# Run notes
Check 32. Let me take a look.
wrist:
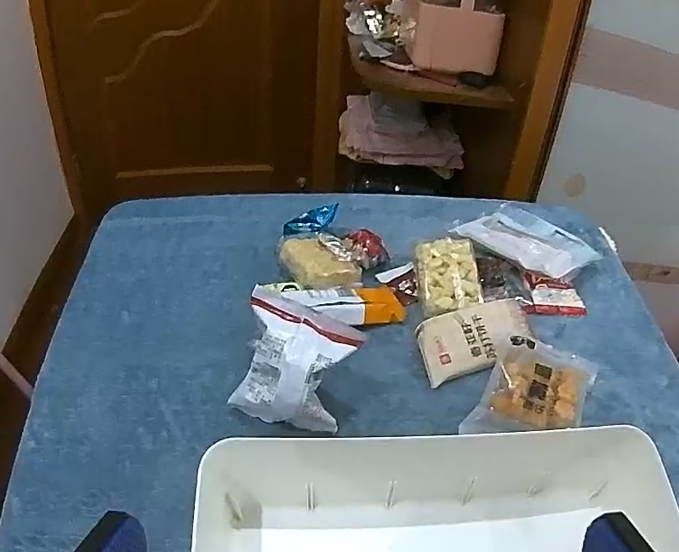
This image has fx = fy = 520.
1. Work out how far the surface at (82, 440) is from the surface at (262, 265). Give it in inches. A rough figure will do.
Approximately 10 inches.
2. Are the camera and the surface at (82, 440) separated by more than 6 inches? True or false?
True.
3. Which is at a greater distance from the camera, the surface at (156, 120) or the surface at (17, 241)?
The surface at (156, 120) is deeper.
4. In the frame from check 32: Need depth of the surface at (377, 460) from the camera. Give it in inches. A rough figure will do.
The camera is 13 inches from the surface at (377, 460).
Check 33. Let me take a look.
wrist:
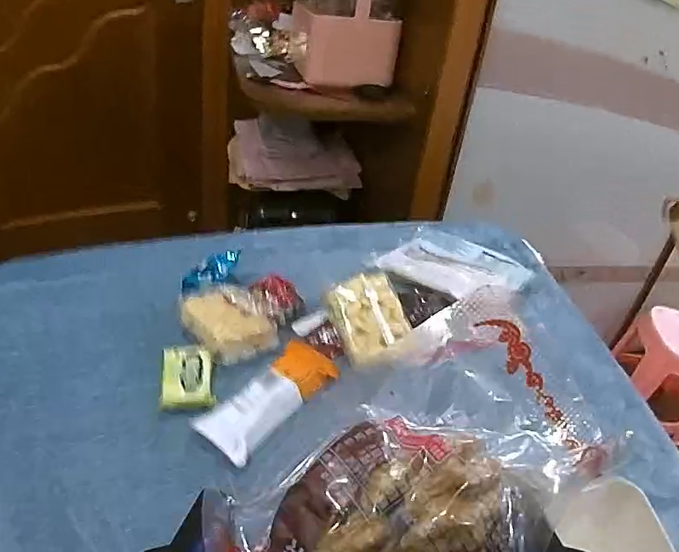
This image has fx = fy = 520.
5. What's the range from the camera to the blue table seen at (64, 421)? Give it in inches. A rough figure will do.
The camera is 15 inches from the blue table seen at (64, 421).
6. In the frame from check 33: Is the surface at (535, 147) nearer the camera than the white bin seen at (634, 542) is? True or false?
False.
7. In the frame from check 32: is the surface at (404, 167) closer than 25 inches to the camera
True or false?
False.
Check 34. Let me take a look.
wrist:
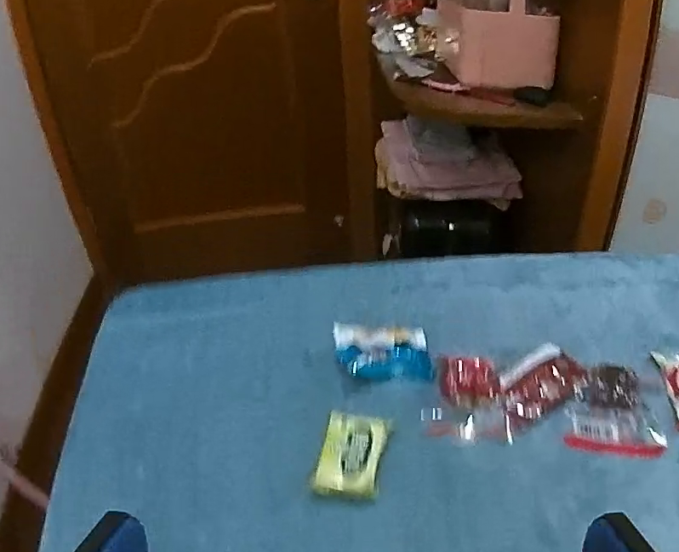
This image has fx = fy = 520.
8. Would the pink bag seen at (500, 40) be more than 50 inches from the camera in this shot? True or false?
False.
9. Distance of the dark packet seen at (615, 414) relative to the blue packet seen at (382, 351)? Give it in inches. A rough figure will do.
About 8 inches apart.
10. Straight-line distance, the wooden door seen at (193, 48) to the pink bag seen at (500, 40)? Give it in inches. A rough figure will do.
31 inches or so.
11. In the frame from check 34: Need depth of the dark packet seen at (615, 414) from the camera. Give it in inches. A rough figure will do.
Close to 14 inches.
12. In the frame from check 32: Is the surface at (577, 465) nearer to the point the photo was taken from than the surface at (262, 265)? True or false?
True.
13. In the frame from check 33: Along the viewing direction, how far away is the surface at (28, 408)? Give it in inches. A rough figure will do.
That's 15 inches.
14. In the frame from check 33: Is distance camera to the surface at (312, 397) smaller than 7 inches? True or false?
False.
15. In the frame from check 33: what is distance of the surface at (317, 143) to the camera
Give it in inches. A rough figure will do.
It's 49 inches away.
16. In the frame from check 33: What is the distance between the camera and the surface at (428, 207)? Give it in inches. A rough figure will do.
39 inches or so.
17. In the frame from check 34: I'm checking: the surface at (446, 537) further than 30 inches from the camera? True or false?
False.
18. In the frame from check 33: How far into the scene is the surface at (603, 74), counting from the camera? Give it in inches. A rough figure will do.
35 inches or so.
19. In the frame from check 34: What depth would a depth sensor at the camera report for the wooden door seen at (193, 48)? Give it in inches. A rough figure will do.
Depth: 48 inches.
